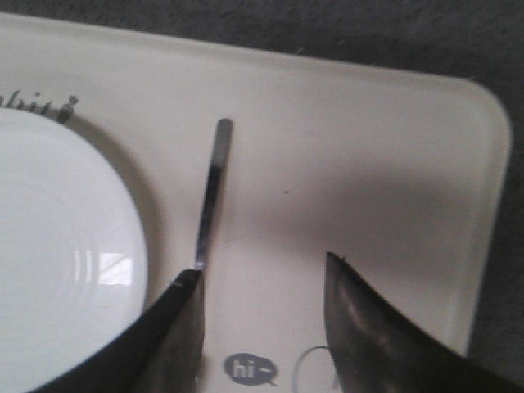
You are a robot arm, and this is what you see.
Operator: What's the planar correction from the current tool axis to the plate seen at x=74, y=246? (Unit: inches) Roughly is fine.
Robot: Left by 4 inches, down by 2 inches
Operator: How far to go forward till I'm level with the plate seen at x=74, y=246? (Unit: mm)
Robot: About 112 millimeters
